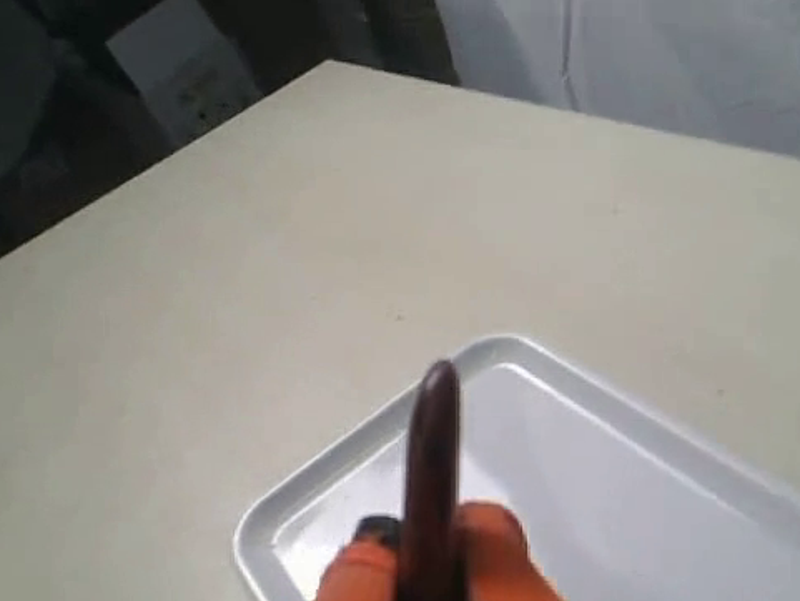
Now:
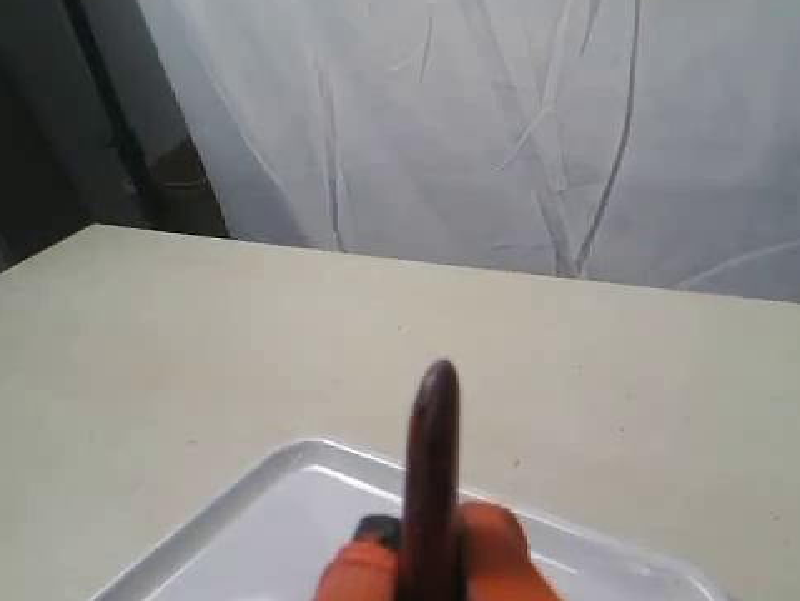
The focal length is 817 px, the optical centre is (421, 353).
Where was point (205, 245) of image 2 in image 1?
[432, 93]
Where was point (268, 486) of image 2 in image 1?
[463, 378]
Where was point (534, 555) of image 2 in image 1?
[720, 501]
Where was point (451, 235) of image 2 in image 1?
[694, 86]
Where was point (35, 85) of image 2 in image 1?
out of view
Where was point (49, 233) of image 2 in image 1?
[289, 60]
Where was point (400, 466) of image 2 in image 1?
[592, 379]
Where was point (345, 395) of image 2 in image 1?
[548, 286]
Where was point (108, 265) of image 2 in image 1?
[338, 108]
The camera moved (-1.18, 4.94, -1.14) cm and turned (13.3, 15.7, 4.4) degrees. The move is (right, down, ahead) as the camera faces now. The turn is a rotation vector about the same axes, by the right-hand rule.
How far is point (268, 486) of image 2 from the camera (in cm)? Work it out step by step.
In image 1: (463, 378)
Lens distortion: small
Corrected for the turn = (463, 378) rotated by (-13.3, -15.7, -4.4) degrees = (242, 582)
Shift in y = 582 - 486 = 96 px
Pixels from centre = 582 - 353 = 229 px
Depth = (focal length * move down - pixels from centre * move ahead) / shift = (817 * 4.94 - 229 * (-1.14)) / 96 = (4035.98 - (-261.06)) / 96 = 4297.04 / 96 = 44.8 cm
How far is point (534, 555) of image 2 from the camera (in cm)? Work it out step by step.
In image 1: (720, 501)
Lens distortion: small
Corrected for the turn = (720, 501) rotated by (-13.3, -15.7, -4.4) degrees = (512, 678)
Shift in y = 678 - 555 = 123 px
Pixels from centre = 678 - 353 = 325 px
Depth = (focal length * move down - pixels from centre * move ahead) / shift = (817 * 4.94 - 325 * (-1.14)) / 123 = (4035.98 - (-370.5)) / 123 = 4406.48 / 123 = 35.8 cm
